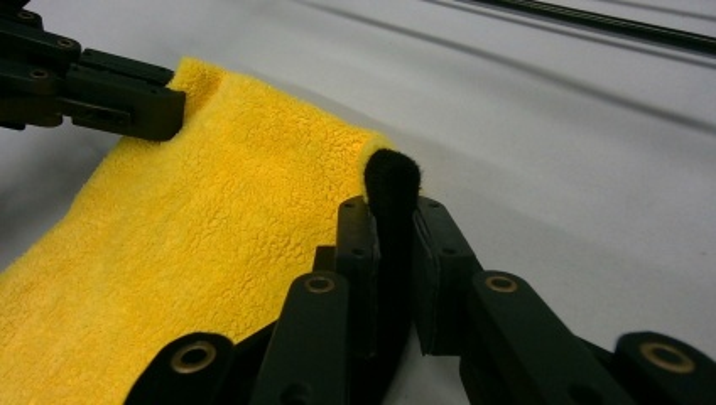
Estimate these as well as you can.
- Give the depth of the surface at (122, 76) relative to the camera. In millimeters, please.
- 147 mm from the camera.
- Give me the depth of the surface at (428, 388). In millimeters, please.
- Depth: 98 mm.
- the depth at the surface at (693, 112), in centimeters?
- Close to 10.8 cm.
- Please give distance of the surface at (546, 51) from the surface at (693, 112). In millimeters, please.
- I get 48 mm.
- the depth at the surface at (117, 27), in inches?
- Depth: 9.8 in.
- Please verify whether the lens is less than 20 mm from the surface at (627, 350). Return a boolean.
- false
